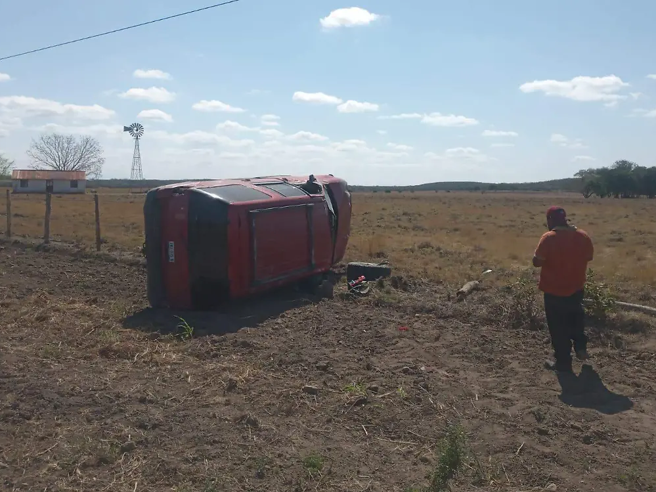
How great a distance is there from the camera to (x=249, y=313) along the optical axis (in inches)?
364

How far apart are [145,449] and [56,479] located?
2.12 ft

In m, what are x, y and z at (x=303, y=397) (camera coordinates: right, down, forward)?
(-0.23, 1.42, 5.79)

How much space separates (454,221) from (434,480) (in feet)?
99.5

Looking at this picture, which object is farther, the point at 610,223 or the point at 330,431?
the point at 610,223

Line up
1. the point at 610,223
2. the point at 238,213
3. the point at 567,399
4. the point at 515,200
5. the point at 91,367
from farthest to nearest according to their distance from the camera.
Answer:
the point at 515,200, the point at 610,223, the point at 238,213, the point at 91,367, the point at 567,399

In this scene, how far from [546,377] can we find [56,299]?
7.77m

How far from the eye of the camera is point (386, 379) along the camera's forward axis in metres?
6.25

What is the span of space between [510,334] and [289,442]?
4.21m

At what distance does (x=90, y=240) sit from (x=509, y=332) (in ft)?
48.1

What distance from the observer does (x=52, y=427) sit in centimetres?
505

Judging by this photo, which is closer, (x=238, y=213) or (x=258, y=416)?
(x=258, y=416)

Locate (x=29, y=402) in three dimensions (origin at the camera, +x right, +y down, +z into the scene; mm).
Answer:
(-2640, 1383, 5571)

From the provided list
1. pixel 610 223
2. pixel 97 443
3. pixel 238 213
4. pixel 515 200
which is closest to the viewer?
pixel 97 443

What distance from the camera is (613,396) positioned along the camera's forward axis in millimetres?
5778

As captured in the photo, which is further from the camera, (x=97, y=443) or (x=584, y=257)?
(x=584, y=257)

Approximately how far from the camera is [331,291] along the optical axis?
35.1ft

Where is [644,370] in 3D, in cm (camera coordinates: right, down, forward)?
(342, 135, 654)

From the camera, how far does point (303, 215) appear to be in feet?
34.5

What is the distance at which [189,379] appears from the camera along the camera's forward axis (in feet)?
20.8

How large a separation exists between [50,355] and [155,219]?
2.84 meters

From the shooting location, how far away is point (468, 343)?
7.62 m

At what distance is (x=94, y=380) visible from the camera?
6223 mm
